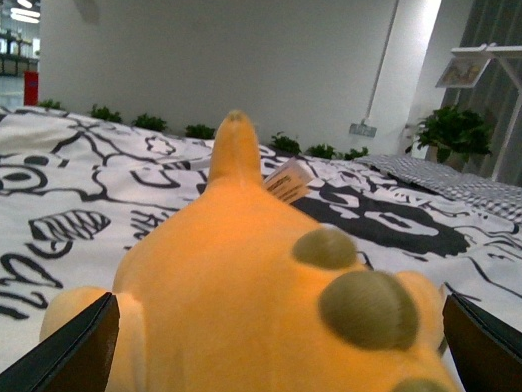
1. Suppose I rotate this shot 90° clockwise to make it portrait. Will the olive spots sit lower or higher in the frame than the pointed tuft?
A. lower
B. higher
A
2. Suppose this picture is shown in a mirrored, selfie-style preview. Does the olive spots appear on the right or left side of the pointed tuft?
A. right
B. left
B
